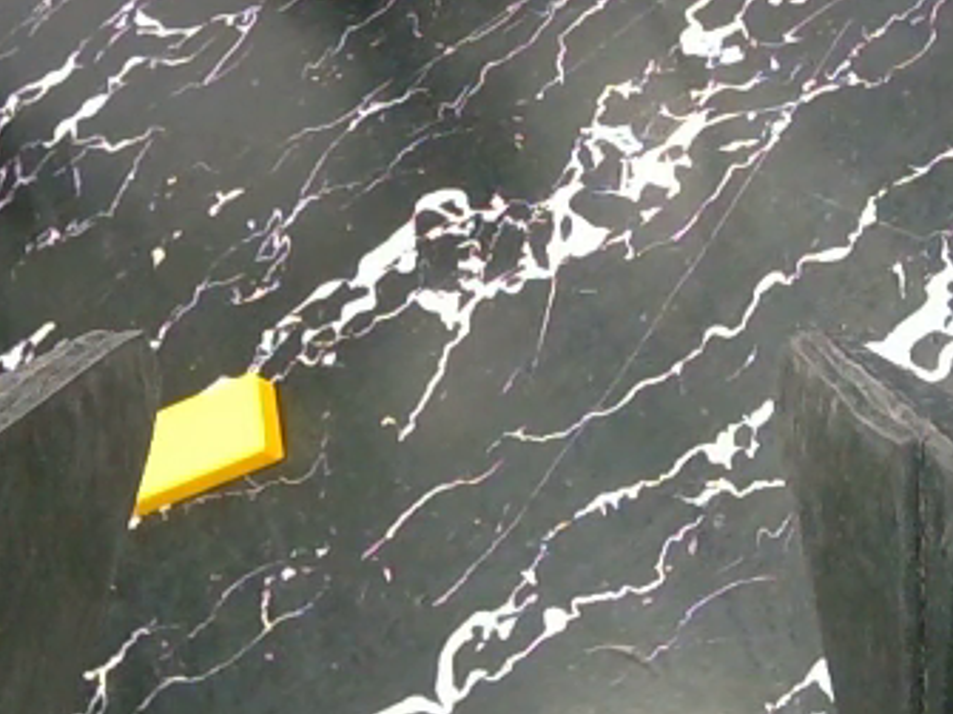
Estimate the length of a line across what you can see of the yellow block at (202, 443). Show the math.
True span ≈ 3.3 cm
Endpoints: (185, 398), (218, 483)
Span in the image = √((218 - 185)² + (483 - 398)²) = 91 px
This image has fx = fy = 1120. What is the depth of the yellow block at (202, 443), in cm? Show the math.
Depth = focal length · true span / span in the image = 1120 · 3.3 / 91 = 40.6 cm
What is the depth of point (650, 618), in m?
0.31
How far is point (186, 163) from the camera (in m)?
0.46
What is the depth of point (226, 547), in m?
0.38
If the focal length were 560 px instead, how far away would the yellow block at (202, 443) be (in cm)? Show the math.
Depth = focal length · true span / span in the image = 560 · 3.3 / 91 = 20.3 cm
